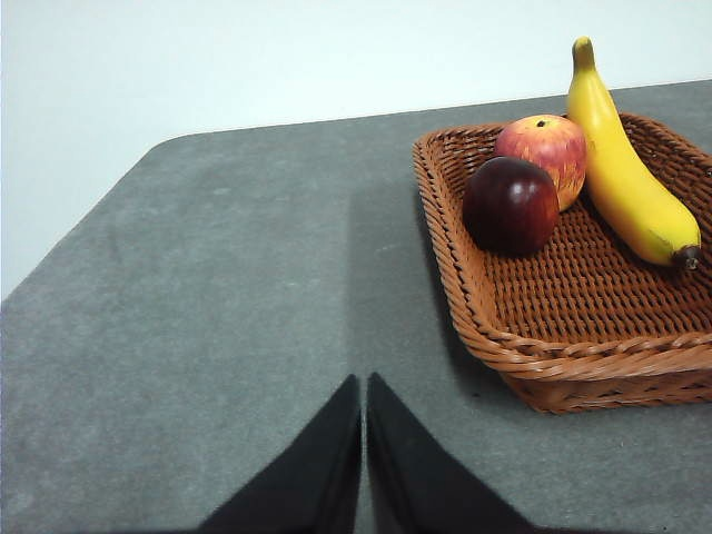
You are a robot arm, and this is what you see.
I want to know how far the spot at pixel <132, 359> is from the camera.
Approximately 31.9 cm.
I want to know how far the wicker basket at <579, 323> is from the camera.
Approximately 29.2 cm.
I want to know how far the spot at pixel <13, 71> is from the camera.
Approximately 64.8 cm.
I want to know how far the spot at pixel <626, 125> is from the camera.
Approximately 42.2 cm.
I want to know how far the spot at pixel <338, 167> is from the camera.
Approximately 56.0 cm.
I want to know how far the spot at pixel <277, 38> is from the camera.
Approximately 64.7 cm.
